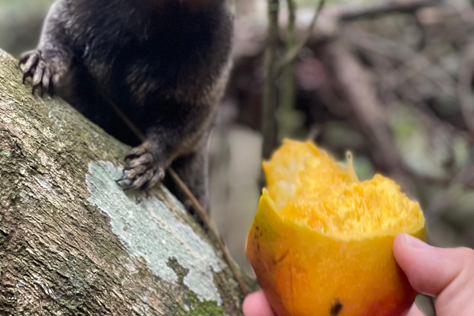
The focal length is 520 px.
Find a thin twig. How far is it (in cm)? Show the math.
Position in the image: (187, 193)
Edges: (100, 91), (247, 293)
Size in pixels = sqrt((247 - 100)**2 + (293 - 91)**2) = 250 px
Actual size ~ 18.0 cm
Distance = focal length * actual size / size in pixels = 520 * 18.0 / 250 = 37.4 cm
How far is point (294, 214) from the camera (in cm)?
26.9
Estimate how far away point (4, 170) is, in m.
0.260
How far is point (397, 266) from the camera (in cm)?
26.1
